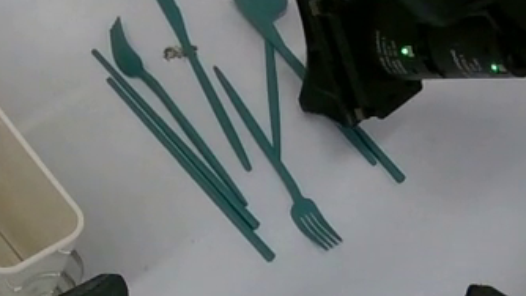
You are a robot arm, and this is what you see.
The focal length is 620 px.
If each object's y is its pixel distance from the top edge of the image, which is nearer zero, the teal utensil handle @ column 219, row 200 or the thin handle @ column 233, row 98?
the thin handle

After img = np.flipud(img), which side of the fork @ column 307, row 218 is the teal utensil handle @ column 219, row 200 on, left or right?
left

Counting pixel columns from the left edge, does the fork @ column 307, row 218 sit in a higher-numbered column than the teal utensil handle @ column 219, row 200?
yes

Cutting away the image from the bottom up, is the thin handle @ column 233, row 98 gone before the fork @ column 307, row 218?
no

